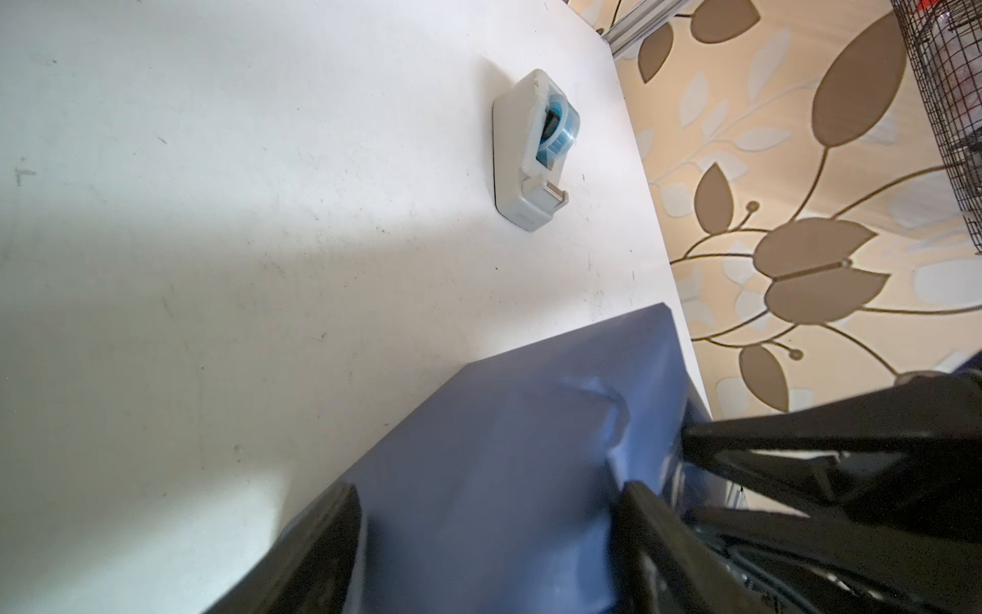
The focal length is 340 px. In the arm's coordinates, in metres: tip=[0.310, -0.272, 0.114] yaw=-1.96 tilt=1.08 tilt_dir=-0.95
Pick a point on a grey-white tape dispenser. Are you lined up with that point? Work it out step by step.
Grey-white tape dispenser: at (531, 154)
Going straight down, the gripper lands at: (490, 499)
Gap right in the picture ≈ 0.102 m
Gap up in the picture ≈ 0.219 m
Picture right, in the arm's axes = (cos(yaw), sin(yaw)) = (cos(-1.96), sin(-1.96)) = (-0.379, -0.925)
Picture up, in the arm's axes = (-sin(yaw), cos(yaw)) = (0.925, -0.379)
Move = gap right × picture right + gap up × picture up = 0.102 × (-0.379, -0.925) + 0.219 × (0.925, -0.379) = (0.164, -0.177) m
Target = tip + move = (0.310, -0.272) + (0.164, -0.177) = (0.474, -0.449) m
Distance to move = √(0.164² + (-0.177)²) = 0.241 m
Lined up (within 0.02 m)? 0.241 ≥ 0.02, so no
